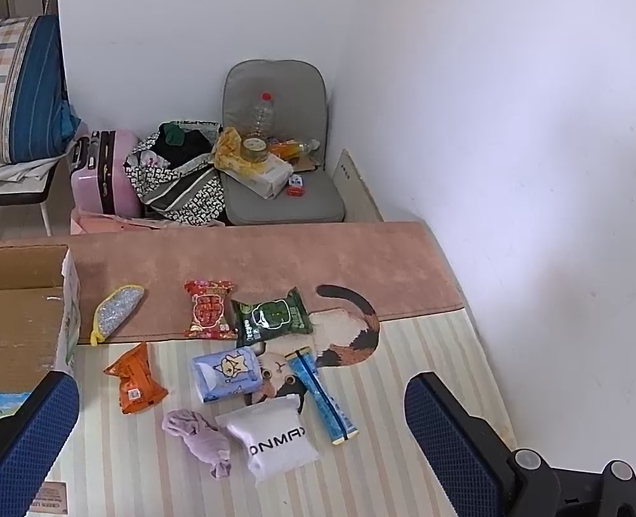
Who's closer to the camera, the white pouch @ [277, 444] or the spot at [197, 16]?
The white pouch @ [277, 444] is closer.

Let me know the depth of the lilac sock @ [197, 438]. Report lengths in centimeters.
About 47.4 centimeters.

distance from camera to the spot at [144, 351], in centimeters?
Close to 54.1 centimeters.

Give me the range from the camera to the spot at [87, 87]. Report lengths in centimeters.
110.6 centimeters.

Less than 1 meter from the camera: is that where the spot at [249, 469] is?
yes

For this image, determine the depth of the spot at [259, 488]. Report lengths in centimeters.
The depth is 48.4 centimeters.

